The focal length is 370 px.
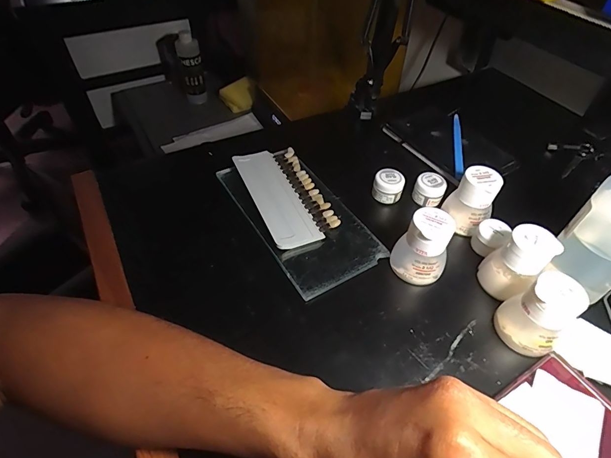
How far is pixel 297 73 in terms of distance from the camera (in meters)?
0.717

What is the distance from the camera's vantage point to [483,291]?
35.0cm

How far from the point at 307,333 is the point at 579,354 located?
229mm

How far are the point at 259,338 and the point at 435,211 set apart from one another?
0.190 meters

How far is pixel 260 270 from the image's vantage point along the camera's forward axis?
1.161 feet

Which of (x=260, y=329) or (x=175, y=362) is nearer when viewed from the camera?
(x=175, y=362)

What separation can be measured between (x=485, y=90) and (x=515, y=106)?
0.057 m

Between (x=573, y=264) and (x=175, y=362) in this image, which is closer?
(x=175, y=362)

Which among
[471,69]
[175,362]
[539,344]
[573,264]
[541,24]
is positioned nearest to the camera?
[175,362]

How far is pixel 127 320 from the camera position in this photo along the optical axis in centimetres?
24.8

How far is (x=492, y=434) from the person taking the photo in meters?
0.165

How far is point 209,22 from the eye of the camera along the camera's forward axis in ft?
3.275

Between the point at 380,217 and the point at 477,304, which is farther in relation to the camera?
the point at 380,217

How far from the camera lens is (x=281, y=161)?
1.509ft

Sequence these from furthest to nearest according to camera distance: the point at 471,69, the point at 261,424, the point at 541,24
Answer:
the point at 471,69 > the point at 541,24 > the point at 261,424

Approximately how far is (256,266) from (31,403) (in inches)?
7.43

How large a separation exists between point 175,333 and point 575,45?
2.219 feet

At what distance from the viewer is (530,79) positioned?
0.623 meters

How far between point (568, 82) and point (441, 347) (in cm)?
52.3

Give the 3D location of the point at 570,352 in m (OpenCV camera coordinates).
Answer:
(0.223, 0.105, 0.310)

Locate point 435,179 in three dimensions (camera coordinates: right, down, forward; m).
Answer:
(0.145, -0.055, 0.414)

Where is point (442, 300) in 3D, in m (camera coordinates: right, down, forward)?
(0.129, 0.067, 0.346)

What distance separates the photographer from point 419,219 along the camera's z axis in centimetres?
32.3
